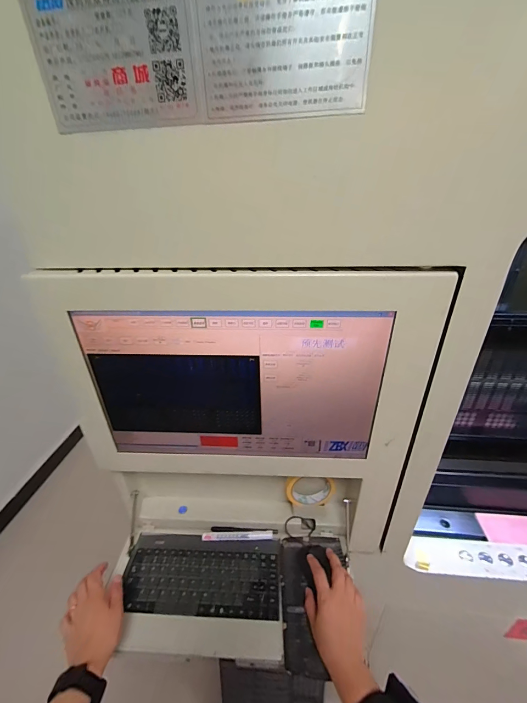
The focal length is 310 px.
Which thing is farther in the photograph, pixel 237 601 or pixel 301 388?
pixel 237 601

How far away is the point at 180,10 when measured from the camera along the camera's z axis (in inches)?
10.19

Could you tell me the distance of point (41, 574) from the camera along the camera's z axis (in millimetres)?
1479

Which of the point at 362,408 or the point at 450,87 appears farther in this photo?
the point at 450,87

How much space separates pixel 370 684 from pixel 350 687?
0.086 ft

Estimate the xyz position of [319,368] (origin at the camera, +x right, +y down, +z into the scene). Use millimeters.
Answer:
(76, 23, 416)

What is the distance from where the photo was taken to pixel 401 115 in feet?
1.98

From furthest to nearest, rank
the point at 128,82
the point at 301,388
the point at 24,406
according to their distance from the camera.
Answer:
1. the point at 24,406
2. the point at 301,388
3. the point at 128,82

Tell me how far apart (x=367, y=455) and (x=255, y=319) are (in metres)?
0.29

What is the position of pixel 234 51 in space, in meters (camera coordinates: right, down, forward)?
(-0.025, -0.260, 0.269)

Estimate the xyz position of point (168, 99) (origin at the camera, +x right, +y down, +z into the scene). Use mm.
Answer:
(-89, -235, 288)

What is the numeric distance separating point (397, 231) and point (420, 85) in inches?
10.02

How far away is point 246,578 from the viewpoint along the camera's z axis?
1.835 ft

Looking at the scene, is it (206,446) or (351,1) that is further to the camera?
(206,446)

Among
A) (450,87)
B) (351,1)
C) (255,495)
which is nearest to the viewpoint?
(351,1)

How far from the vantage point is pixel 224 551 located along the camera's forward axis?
601mm

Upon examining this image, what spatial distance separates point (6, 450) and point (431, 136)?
68.56 inches

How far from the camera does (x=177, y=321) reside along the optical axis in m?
0.39

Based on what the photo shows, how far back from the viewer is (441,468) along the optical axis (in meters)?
0.96

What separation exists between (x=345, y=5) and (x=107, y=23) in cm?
20.1

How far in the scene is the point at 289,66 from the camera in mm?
271

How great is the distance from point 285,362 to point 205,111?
282 mm

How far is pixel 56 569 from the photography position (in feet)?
5.00
